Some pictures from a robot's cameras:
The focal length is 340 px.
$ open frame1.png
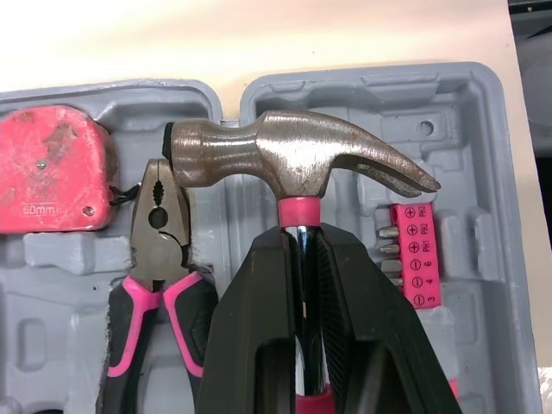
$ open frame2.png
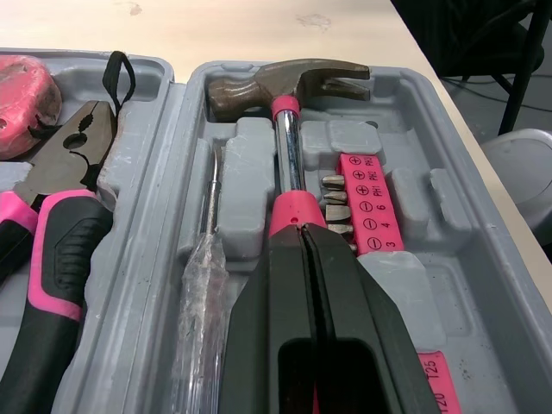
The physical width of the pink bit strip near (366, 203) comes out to 1.7cm.
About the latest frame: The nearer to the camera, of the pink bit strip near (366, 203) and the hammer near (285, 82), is the pink bit strip.
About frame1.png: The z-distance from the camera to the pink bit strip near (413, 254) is 14.9cm.
